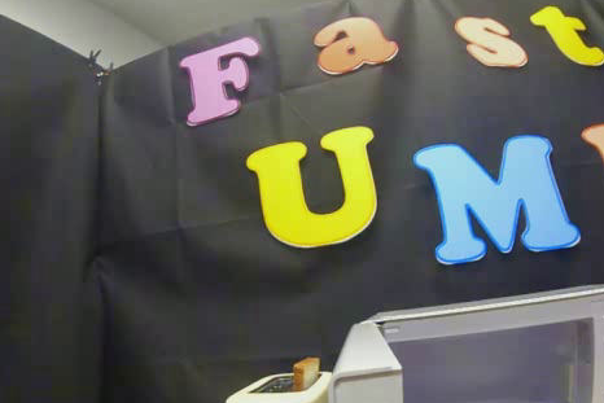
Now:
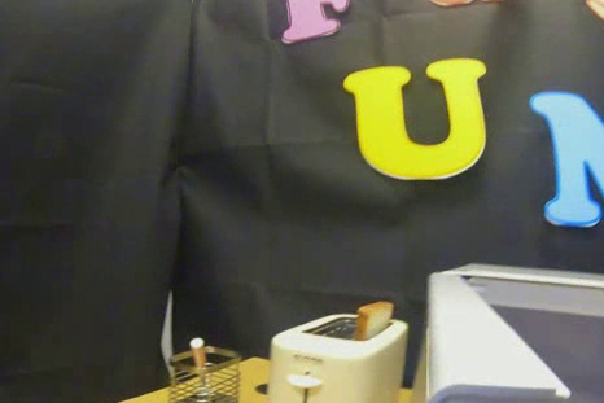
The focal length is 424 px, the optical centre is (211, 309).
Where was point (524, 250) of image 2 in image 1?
[423, 293]
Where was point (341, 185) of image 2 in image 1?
[251, 260]
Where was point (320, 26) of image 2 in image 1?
[222, 107]
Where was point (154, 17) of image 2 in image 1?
[66, 101]
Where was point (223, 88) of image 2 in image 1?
[131, 176]
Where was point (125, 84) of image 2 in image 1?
[41, 175]
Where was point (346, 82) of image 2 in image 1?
[249, 161]
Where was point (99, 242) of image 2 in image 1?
[29, 332]
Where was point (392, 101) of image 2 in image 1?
[291, 176]
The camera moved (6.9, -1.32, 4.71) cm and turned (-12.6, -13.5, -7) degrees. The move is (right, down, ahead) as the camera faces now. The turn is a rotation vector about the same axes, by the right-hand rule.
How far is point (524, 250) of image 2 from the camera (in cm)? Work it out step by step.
In image 1: (423, 293)
Lens distortion: too large to triangulate
Depth by eye ≈ 61.8 cm
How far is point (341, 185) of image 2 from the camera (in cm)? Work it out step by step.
In image 1: (251, 260)
Lens distortion: too large to triangulate
Depth by eye ≈ 83.9 cm
